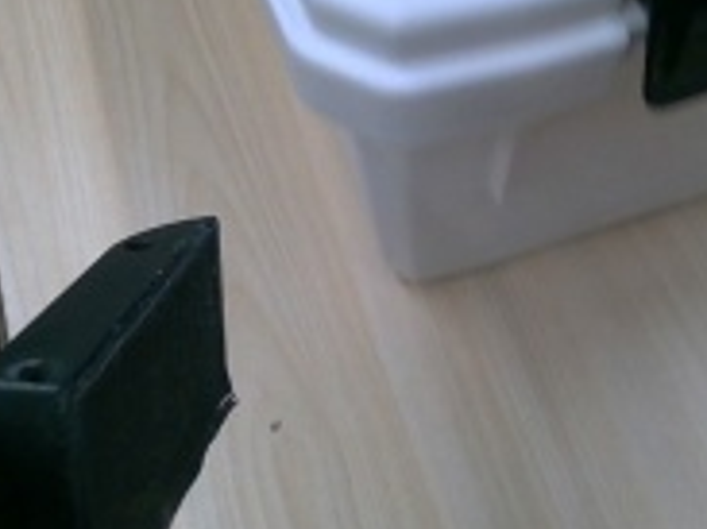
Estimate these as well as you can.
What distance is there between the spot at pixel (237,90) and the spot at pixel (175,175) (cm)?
3.8 centimeters.
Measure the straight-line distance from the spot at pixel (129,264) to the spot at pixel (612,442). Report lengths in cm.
19.0 centimeters.
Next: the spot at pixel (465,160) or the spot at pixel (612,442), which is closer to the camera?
The spot at pixel (465,160).
